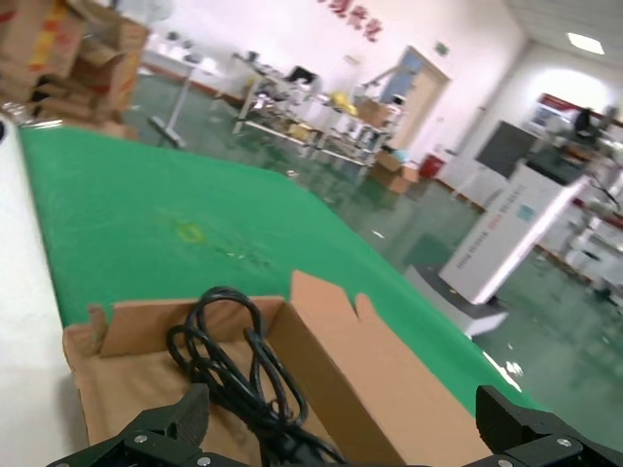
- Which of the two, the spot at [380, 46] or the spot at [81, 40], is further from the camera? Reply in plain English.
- Checking the spot at [380, 46] against the spot at [81, 40], the farther from the camera turns out to be the spot at [380, 46].
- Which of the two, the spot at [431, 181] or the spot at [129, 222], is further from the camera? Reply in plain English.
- Checking the spot at [431, 181] against the spot at [129, 222], the farther from the camera turns out to be the spot at [431, 181].
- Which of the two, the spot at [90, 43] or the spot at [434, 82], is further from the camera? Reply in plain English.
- Checking the spot at [90, 43] against the spot at [434, 82], the farther from the camera turns out to be the spot at [434, 82].
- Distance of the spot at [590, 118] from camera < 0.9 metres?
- nope
